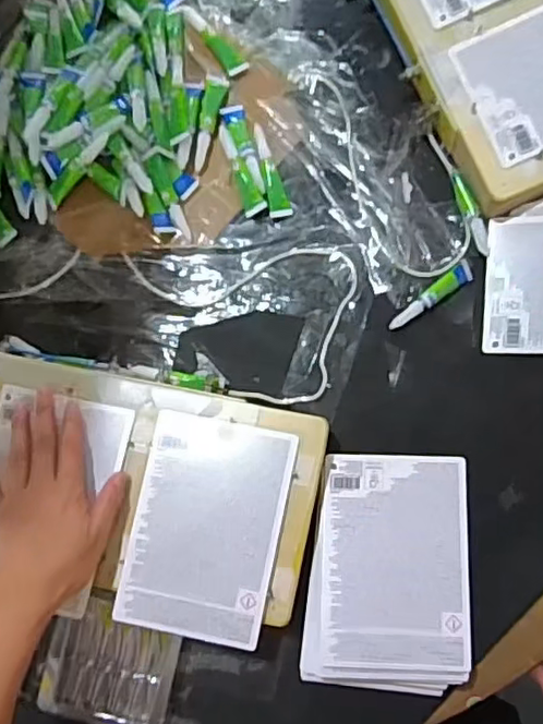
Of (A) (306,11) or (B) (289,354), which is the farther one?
(A) (306,11)

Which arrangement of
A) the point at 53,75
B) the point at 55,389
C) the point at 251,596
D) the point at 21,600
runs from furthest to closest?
the point at 53,75 → the point at 55,389 → the point at 251,596 → the point at 21,600

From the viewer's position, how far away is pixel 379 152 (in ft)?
2.00

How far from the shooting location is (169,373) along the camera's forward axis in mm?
568

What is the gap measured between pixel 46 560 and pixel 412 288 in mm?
365

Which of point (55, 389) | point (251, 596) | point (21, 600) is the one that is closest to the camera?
point (21, 600)

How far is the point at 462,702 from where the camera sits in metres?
0.49

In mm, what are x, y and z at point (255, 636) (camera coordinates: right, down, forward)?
(-12, 208, 472)

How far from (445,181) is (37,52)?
379mm

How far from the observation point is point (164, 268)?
60.2 centimetres

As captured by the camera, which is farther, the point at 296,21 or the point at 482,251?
the point at 296,21

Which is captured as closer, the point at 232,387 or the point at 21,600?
the point at 21,600

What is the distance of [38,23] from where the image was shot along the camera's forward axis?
657mm

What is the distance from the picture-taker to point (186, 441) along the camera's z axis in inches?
20.53

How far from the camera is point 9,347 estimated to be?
586 millimetres

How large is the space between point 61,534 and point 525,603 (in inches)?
14.50

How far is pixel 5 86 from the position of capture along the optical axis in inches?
25.19

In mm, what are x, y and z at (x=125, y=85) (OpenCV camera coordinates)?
(-124, -233, 618)

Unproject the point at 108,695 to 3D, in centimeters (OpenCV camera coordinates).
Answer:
(-13.5, 27.4, 50.9)

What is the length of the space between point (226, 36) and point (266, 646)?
53.8cm

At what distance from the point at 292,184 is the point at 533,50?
22.2 cm

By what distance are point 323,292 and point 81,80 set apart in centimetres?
28.1

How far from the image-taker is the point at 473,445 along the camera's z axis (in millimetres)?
536
